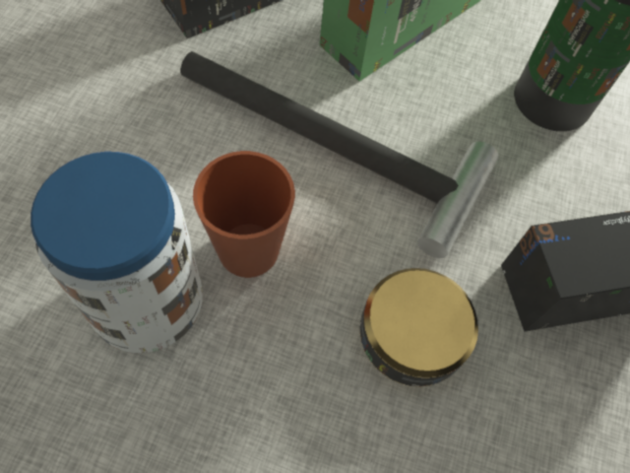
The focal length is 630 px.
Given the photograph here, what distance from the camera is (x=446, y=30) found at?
2.122 feet

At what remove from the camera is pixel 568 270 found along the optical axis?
0.450 m

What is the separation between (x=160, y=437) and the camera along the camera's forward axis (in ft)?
1.480

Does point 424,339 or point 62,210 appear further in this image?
point 424,339

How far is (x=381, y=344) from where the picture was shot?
1.494 ft

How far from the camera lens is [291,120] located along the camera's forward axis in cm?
55.9

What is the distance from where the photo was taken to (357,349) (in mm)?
489

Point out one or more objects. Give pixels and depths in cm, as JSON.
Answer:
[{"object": "box", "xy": [602, 266], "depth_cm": 45.3}, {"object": "can", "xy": [418, 327], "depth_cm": 46.3}, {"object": "hammer", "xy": [362, 151], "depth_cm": 54.5}, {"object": "jar", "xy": [119, 249], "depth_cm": 35.4}]

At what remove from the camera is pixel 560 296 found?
440 mm

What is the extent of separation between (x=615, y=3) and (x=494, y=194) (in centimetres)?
17.5

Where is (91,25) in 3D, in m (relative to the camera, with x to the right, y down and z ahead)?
(-0.220, -0.208, 0.622)

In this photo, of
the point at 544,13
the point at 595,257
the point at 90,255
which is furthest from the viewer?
the point at 544,13

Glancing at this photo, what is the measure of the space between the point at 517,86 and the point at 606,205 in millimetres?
140

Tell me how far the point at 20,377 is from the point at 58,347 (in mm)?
33

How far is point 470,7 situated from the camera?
0.660 meters

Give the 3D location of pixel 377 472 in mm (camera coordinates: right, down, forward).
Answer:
(44, 167, 449)

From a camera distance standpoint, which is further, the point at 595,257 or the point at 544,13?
the point at 544,13

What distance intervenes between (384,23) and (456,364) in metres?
0.300
